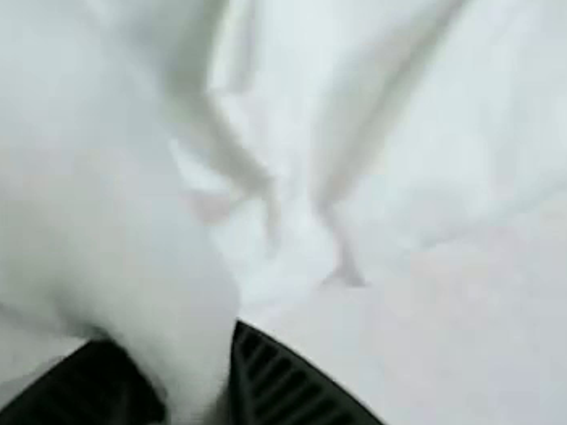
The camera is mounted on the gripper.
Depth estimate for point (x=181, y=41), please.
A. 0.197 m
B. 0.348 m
A
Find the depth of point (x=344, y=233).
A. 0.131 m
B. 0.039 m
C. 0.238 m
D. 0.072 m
C
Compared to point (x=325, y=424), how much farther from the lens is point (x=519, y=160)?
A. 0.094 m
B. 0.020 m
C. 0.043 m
A
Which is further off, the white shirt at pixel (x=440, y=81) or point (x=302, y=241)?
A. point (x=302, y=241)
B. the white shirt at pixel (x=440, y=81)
A
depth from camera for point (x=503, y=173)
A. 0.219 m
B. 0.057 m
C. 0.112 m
A
